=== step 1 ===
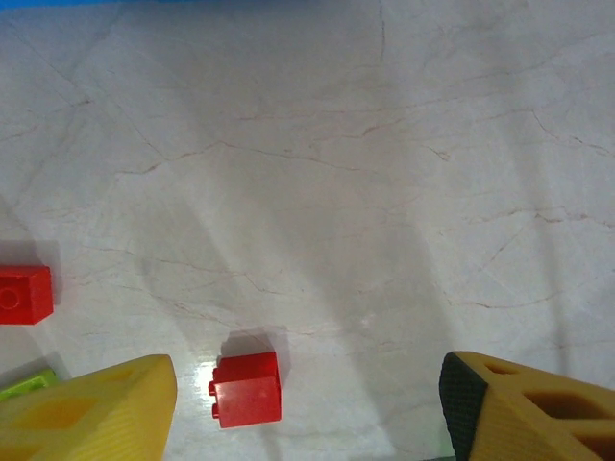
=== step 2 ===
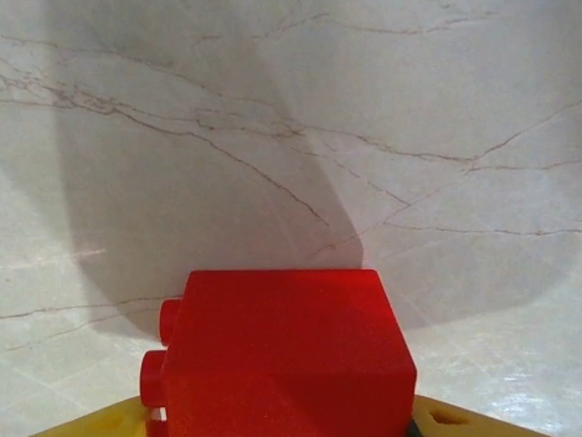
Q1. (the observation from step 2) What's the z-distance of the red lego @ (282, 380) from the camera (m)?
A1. 0.074

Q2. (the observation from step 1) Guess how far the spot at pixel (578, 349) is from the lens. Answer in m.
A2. 0.277

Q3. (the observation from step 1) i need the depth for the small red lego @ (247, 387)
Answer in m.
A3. 0.232

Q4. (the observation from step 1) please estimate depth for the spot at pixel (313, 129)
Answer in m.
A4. 0.238

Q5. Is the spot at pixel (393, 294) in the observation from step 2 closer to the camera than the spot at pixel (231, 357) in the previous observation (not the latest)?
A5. Yes

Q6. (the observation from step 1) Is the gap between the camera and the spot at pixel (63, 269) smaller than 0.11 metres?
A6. No

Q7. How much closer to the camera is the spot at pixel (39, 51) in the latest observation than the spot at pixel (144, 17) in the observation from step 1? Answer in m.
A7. 0.141

